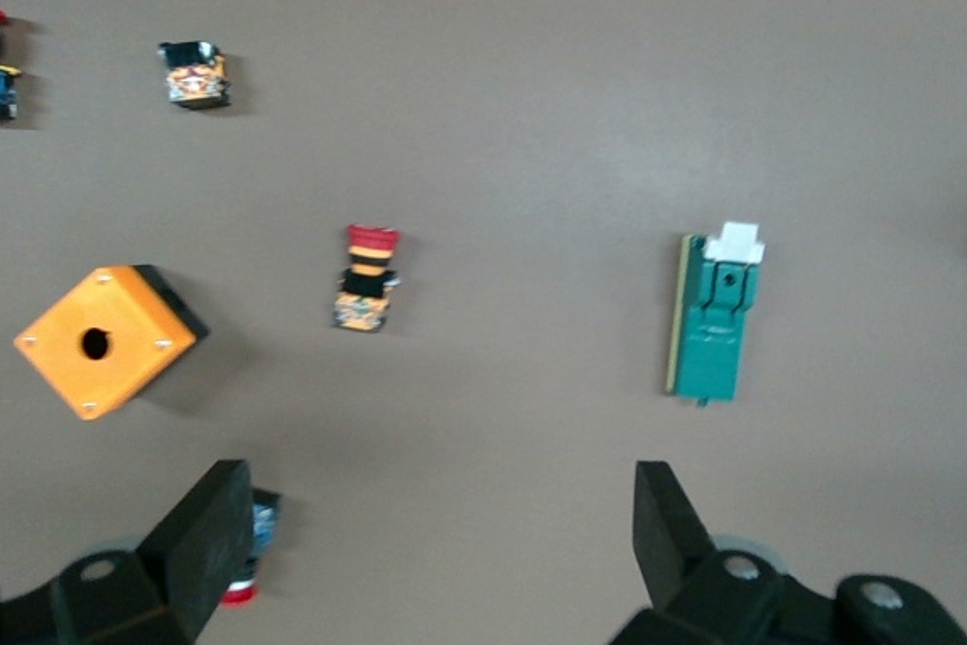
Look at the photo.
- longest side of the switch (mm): 136
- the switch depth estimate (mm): 475
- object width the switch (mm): 52
